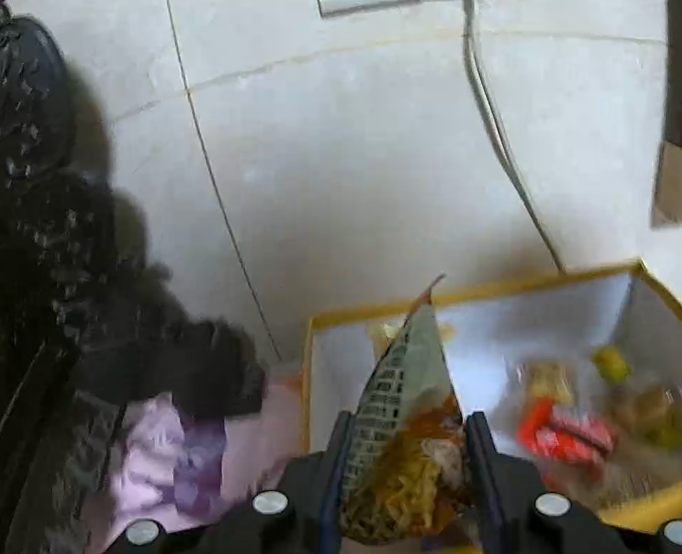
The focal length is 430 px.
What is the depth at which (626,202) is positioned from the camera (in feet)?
1.346

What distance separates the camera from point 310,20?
32.5 centimetres

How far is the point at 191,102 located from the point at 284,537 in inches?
15.04

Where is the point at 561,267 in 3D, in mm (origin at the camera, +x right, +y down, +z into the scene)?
(256, -14, 459)

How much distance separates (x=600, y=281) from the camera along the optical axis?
35.3cm

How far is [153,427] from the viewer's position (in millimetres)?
463

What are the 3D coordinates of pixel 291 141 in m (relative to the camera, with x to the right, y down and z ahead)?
(-0.048, -0.125, 0.386)

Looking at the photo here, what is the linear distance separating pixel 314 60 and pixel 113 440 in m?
0.417

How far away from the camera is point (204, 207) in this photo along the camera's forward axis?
0.421 m

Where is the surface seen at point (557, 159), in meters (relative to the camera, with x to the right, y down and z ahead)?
(0.214, -0.124, 0.388)

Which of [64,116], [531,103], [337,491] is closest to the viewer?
[337,491]

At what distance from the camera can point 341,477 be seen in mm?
94

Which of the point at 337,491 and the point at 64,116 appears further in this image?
the point at 64,116

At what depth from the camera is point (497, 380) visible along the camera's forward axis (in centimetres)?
41.2

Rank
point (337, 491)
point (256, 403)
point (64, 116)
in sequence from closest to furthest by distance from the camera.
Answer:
point (337, 491)
point (64, 116)
point (256, 403)

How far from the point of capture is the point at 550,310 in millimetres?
373

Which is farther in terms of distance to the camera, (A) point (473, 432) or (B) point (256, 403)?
(B) point (256, 403)

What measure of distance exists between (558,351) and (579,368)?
0.030 m

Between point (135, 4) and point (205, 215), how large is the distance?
228 millimetres

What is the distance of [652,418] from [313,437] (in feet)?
0.943

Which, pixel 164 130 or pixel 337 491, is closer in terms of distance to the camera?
pixel 337 491

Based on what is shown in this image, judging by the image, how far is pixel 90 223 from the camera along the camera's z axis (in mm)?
334

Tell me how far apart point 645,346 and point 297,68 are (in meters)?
0.425
